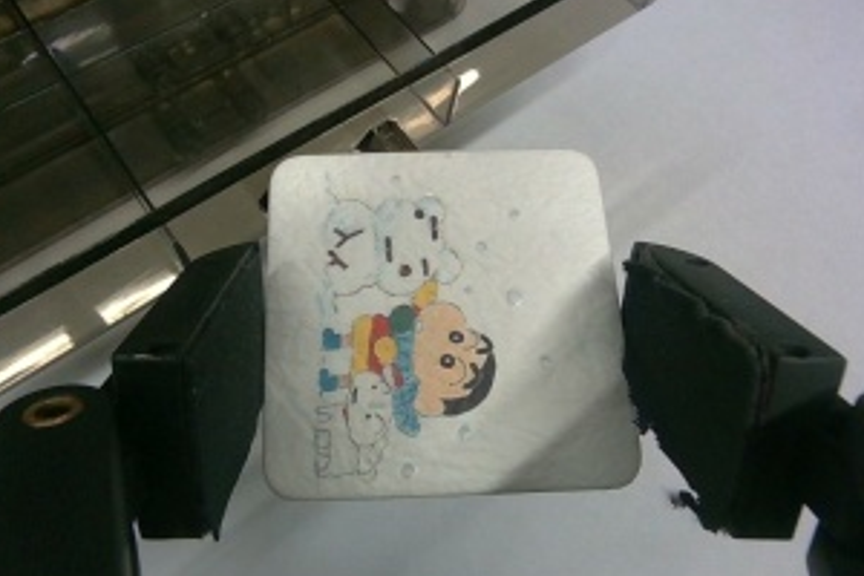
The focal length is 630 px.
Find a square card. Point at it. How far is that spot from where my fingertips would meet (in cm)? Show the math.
Where the fingertips would meet: pixel (439, 309), depth: about 11.4 cm
Square card: pixel (447, 390), depth: about 8.6 cm
Ahead = object depth - fingertip depth = 8.6 - 11.4 = -2.8 cm
Right of the fingertips: about -0.1 cm
Down from the fingertips: about 0.9 cm
Distance = sqrt(ahead^2 + right^2 + down^2) = sqrt((-2.8)^2 + (-0.1)^2 + 0.9^2) = 2.9 cm
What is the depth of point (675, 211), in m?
0.227
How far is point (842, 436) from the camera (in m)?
0.063
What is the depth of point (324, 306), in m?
0.090
